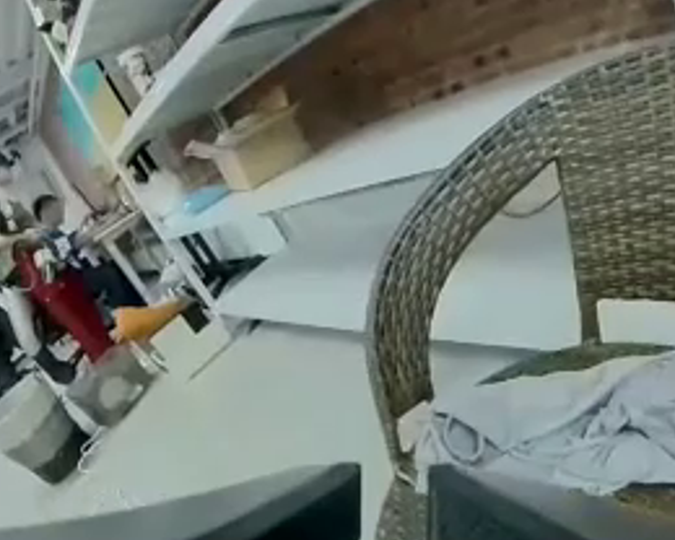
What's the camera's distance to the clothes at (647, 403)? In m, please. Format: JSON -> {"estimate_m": 0.256}
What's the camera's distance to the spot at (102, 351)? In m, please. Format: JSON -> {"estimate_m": 2.187}
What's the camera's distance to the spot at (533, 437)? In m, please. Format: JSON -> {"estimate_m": 0.307}
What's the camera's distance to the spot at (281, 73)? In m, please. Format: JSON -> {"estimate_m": 1.610}
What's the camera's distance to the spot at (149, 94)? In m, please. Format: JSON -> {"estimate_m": 1.104}
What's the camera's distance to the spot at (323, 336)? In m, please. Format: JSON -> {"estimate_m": 1.521}
